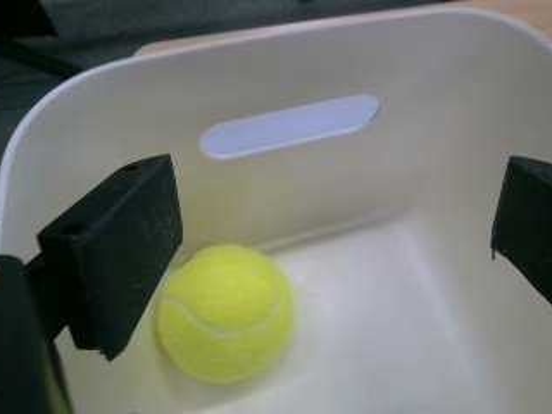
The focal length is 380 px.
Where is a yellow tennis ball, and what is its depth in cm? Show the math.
Location: (225, 313)
Edge pixels: (156, 313), (294, 313)
Apparent span = 294 - 156 = 138 px
Actual span ≈ 6.9 cm
Distance from the camera = focal length * actual span / apparent span = 380 * 6.9 / 138 = 19.0 cm
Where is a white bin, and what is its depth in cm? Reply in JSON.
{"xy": [482, 104], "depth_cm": 16.5}
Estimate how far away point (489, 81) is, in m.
0.155
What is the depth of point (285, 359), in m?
0.214
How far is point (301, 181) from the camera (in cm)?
20.5
